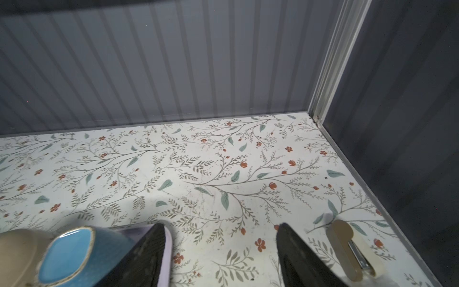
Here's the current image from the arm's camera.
[request] If a robot used the blue mug's position as its estimate of where the beige stapler is, which way would that estimate be off in the image, left or right?
[reply] Left
[request] If the blue mug were exchanged with the beige stapler, would the blue mug have to travel leftward in the camera's view?
[reply] No
